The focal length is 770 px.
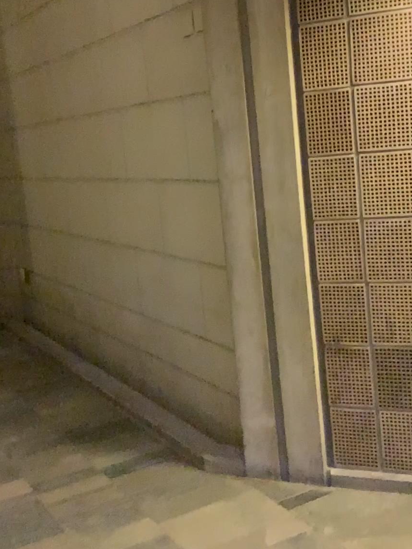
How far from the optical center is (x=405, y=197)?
2.88 meters

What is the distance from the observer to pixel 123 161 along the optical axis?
435 cm

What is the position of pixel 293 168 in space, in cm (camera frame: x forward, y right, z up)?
(299, 34, 41)

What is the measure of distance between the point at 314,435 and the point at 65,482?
3.60 ft

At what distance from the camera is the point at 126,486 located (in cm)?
333

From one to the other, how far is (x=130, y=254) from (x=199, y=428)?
1095mm

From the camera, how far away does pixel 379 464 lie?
3132mm

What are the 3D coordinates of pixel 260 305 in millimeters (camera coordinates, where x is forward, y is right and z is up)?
(3160, 222, -125)

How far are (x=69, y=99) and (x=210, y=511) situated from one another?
2.89 m

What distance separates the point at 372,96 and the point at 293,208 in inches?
20.5

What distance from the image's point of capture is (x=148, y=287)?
433 centimetres

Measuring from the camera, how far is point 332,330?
10.1 feet

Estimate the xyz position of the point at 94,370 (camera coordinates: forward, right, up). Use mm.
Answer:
(4939, -706, -605)

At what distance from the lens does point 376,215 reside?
9.64 ft

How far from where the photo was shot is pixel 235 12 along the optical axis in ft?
9.56

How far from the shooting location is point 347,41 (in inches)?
112
